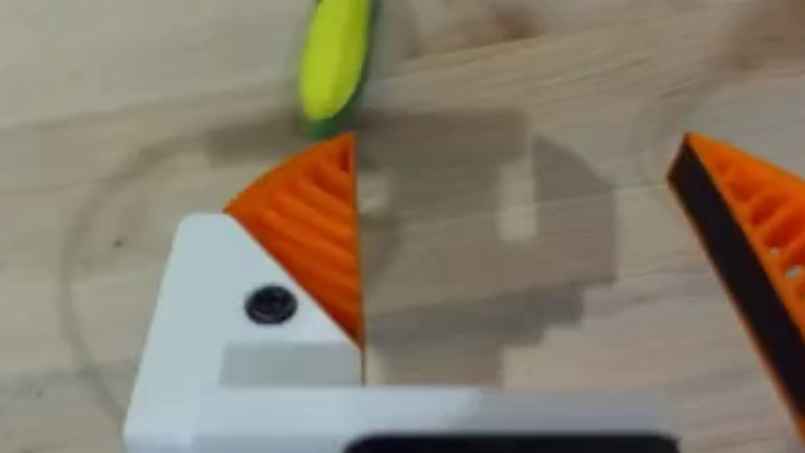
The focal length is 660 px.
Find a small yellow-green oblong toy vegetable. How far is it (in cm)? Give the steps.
Location: (338, 46)
Endpoints: (301, 48), (369, 62)
Apparent size = sqrt((369 - 301)**2 + (62 - 48)**2) = 69 px
Actual size ~ 3.7 cm
Depth = focal length * actual size / apparent size = 660 * 3.7 / 69 = 35.4 cm
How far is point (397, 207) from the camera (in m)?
0.369
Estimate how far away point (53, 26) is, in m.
0.384
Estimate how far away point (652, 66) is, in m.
0.382
